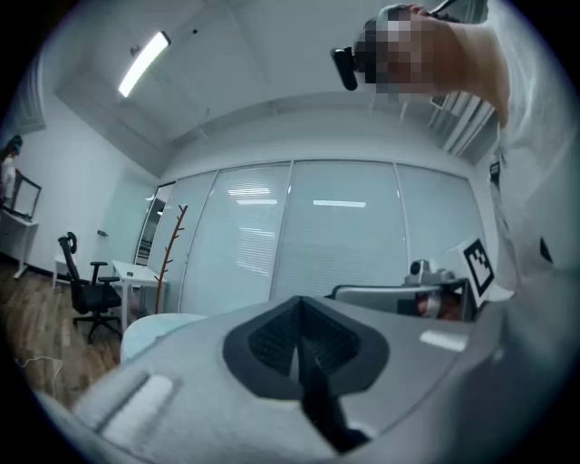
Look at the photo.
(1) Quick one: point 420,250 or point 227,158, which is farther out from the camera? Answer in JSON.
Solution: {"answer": "point 227,158"}
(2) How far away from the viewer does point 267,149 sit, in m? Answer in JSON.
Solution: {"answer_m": 1.58}
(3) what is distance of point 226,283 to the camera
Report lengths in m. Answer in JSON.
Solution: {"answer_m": 1.18}
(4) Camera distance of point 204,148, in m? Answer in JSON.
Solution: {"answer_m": 2.02}
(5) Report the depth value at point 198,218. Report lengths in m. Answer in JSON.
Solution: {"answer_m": 1.51}
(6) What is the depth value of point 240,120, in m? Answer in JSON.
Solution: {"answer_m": 1.90}
